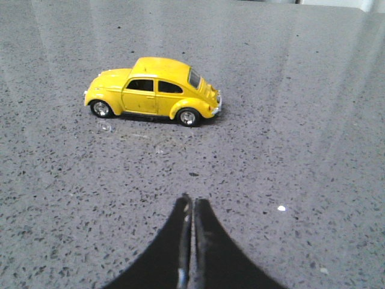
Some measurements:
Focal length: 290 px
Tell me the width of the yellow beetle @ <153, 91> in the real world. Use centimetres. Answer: 4.7 cm or so.
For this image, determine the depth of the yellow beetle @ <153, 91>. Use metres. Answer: The yellow beetle @ <153, 91> sits about 0.222 m away.
